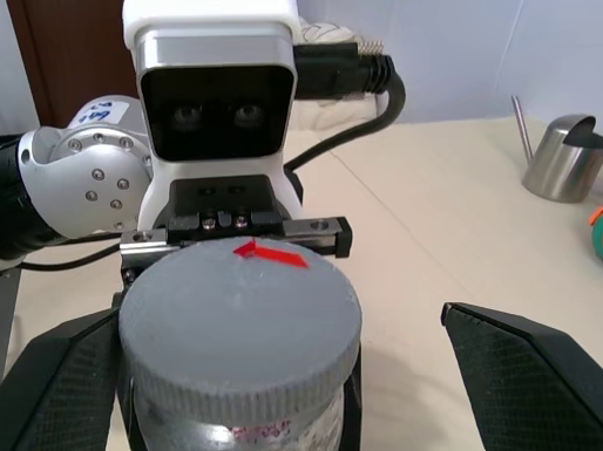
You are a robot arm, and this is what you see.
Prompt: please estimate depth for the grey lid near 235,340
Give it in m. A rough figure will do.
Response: 0.08 m.

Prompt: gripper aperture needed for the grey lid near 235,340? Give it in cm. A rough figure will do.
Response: 5 cm.

